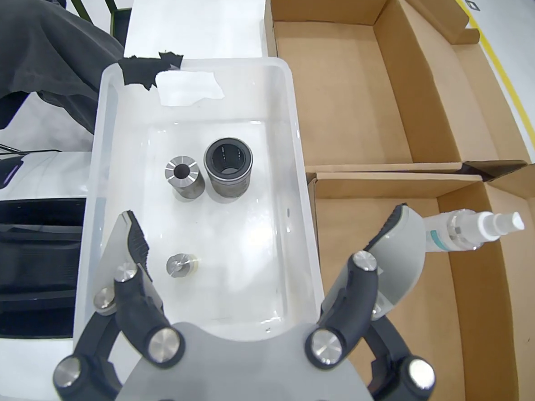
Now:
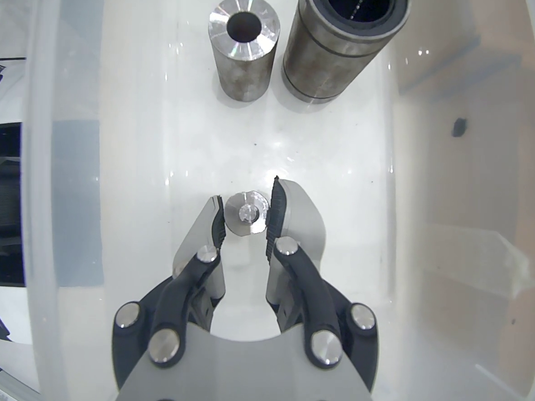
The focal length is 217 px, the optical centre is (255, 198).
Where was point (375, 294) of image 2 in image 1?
[276, 316]
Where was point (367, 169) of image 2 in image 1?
[263, 233]
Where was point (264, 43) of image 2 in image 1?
[192, 177]
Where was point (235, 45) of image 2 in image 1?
[177, 180]
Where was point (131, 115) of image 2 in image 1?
[125, 208]
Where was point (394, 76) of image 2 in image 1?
[275, 180]
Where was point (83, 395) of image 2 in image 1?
out of view
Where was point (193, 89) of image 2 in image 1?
[162, 193]
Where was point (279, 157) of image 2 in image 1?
[210, 229]
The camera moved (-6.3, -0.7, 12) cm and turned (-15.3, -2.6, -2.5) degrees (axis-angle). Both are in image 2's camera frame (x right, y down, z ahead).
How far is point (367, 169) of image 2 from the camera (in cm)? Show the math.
Match in image 1: (263, 233)
Lens distortion: small
With the camera's turn undone = (263, 233) rotated by (15.3, 2.6, 2.5) degrees = (273, 175)
Disparity in x = 273 - 367 = -94 px
Pixels from centre = 273 - 255 = 18 px
Depth = (focal length * move right - pixels from centre * move ahead) / disparity = (217 * (-6.3) - 18 * 12) / (-94) = (-1367.1 - 216) / (-94) = -1583.1 / (-94) = 16.8 cm
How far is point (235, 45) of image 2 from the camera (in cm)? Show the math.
Match in image 1: (177, 180)
Lens distortion: too large to triangulate
Depth by eye ≈ 11.0 cm
